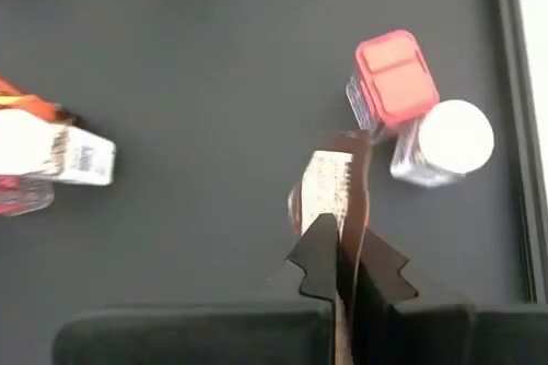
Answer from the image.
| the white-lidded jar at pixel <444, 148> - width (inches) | 2 |
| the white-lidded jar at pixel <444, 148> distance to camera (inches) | 9 |
